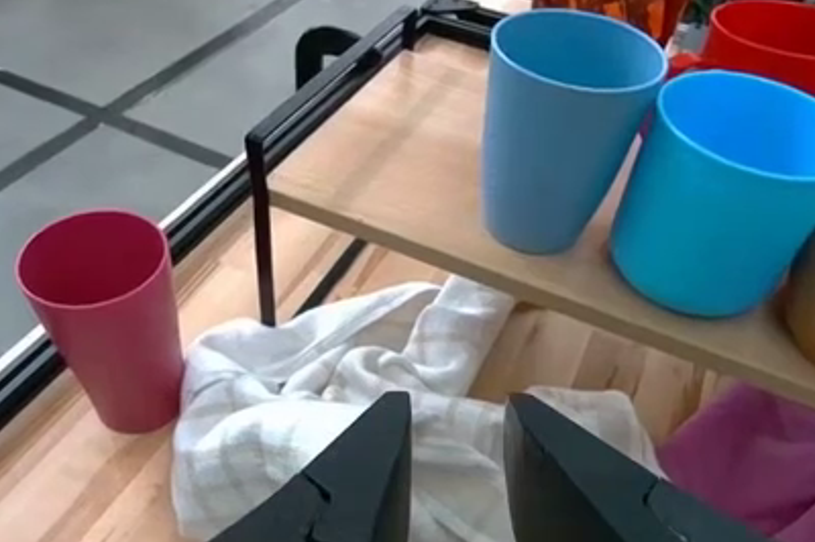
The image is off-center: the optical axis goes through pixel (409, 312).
<question>Report x, y, z in mm for the blue mug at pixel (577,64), relative to the camera, with axes x right, y down, z forward.</question>
<answer>[85, -124, 328]</answer>
